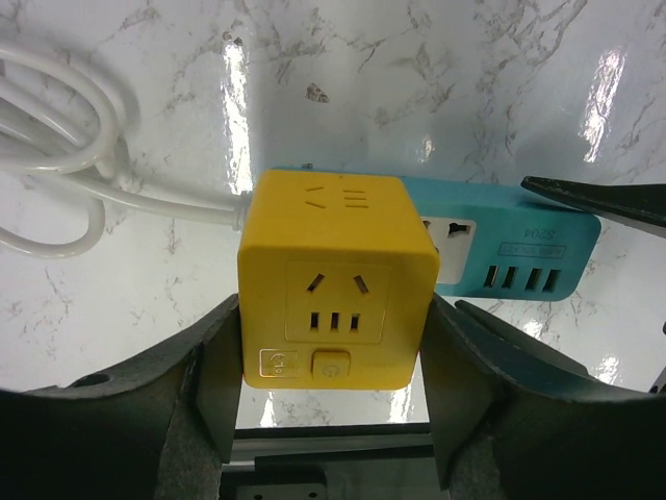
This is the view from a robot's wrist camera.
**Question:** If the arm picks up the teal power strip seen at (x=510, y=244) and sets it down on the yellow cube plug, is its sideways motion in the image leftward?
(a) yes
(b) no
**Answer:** (a)

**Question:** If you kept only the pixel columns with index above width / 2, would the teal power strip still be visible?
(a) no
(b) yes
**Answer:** (b)

